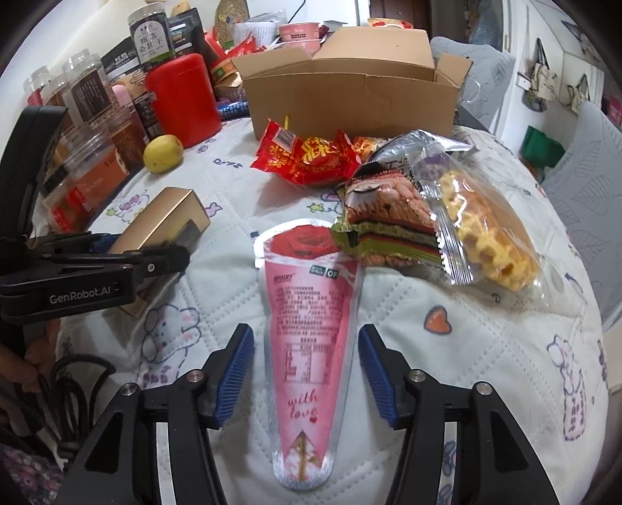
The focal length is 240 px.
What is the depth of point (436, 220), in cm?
10.7
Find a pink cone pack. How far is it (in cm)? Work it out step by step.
Location: (307, 303)
Edges: (265, 357), (353, 350)
Size in the image = √((353 − 265)² + (357 − 350)²) = 88 px
Physical size ≈ 4.5 cm
Depth = focal length × physical size / size in the image = 240 × 4.5 / 88 = 12.3 cm
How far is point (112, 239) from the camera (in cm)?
14.6
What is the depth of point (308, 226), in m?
0.161
